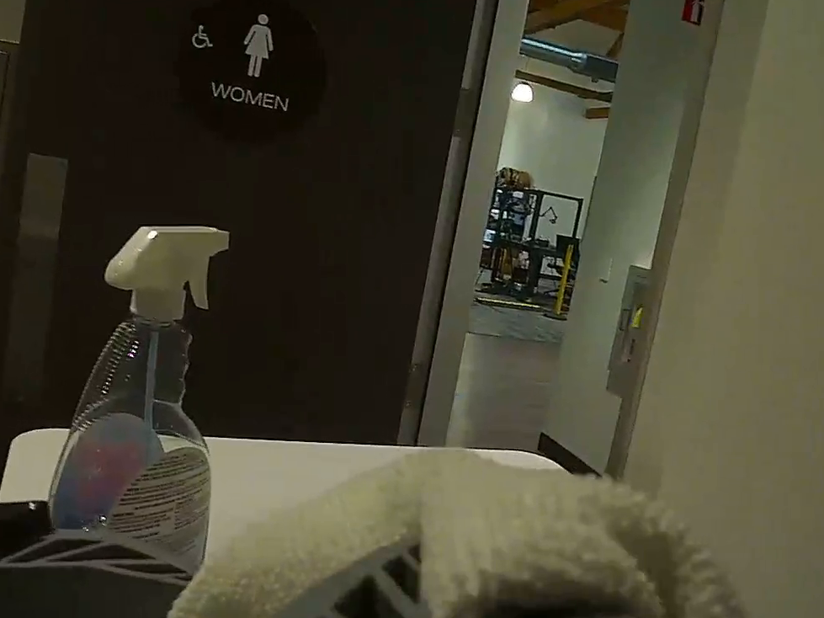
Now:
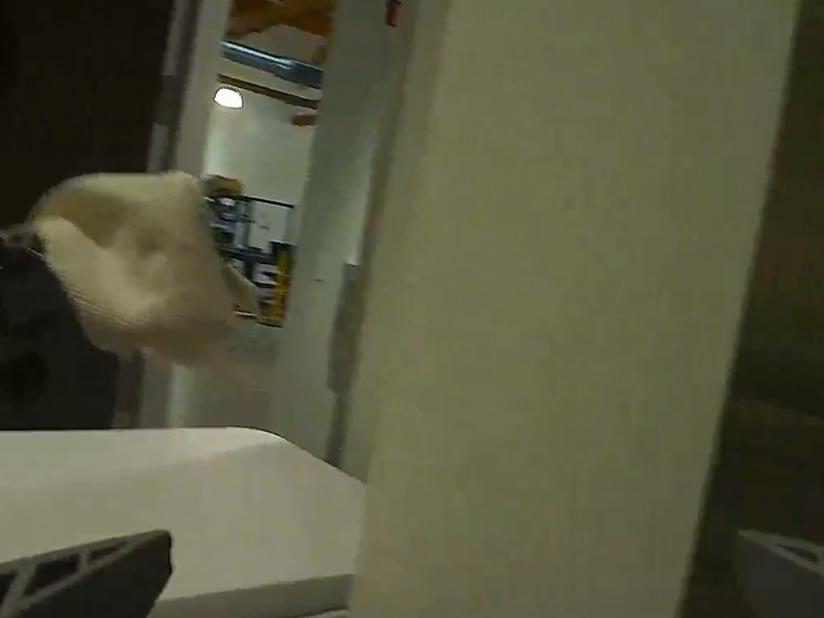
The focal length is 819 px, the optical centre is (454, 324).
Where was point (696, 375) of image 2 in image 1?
out of view
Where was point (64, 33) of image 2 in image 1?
[369, 51]
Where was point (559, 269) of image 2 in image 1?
out of view
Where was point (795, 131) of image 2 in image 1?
out of view
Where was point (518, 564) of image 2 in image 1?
out of view
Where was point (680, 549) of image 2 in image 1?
out of view
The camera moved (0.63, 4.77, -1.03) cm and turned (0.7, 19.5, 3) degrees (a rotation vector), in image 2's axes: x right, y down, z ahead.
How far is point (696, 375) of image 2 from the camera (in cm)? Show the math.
In image 1: out of view, so can't triangulate
Depth by eye ≈ 38.4 cm
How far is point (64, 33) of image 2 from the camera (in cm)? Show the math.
In image 1: (369, 51)
Lens distortion: too large to triangulate
Depth by eye ≈ 158.5 cm
